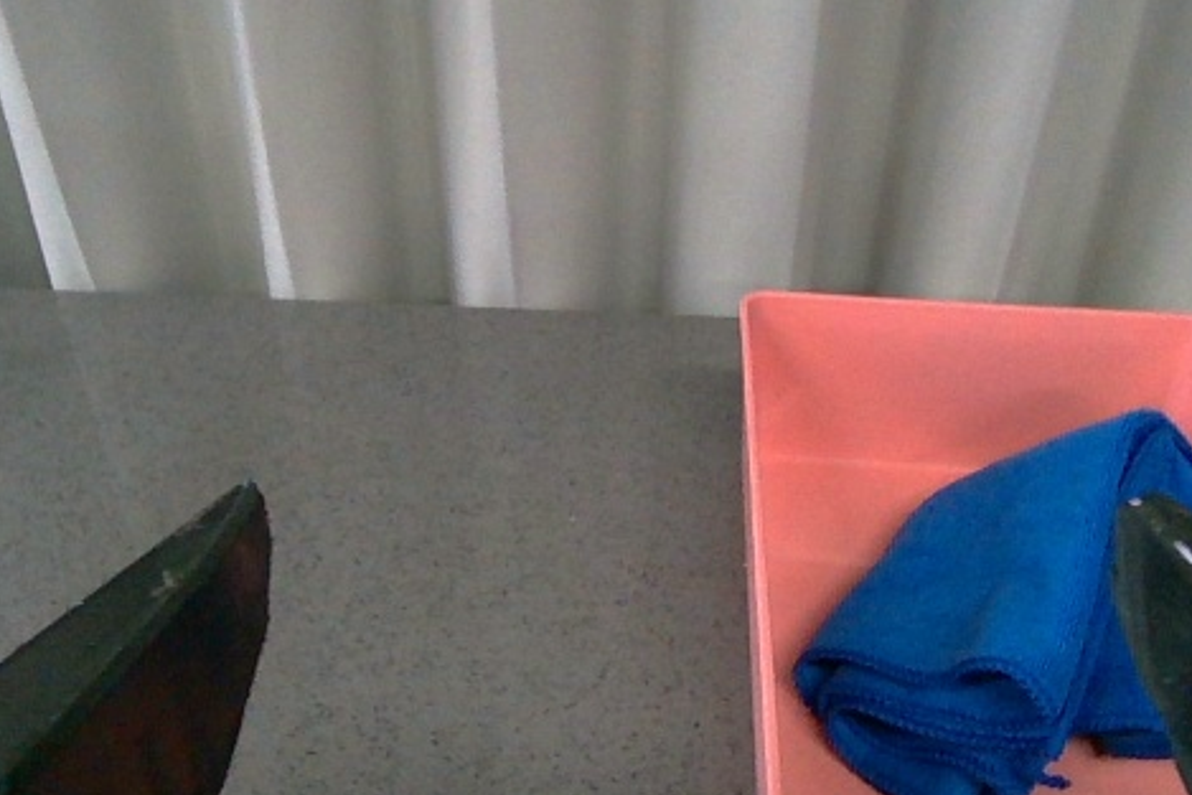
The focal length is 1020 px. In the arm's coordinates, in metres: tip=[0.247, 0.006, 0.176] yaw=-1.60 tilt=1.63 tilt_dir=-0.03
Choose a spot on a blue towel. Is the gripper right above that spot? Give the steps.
Blue towel: at (1010, 623)
Going straight down, the gripper lands: below the picture
Error right in the picture ≈ 0.144 m
Error up in the picture ≈ 0.200 m
Picture right, in the arm's axes = (cos(yaw), sin(yaw)) = (cos(-1.60), sin(-1.60)) = (-0.029, -1.000)
Picture up, in the arm's axes = (-sin(yaw), cos(yaw)) = (1.000, -0.029)
Move = error right · picture right + error up · picture up = 0.144 · (-0.029, -1.000) + 0.200 · (1.000, -0.029) = (0.196, -0.150) m
Goal = tip + move = (0.247, 0.006) + (0.196, -0.150) = (0.443, -0.144) m
Distance to move = √(0.196² + (-0.150)²) = 0.247 m
Lined up (within 0.02 m)? 0.247 ≥ 0.02, so no
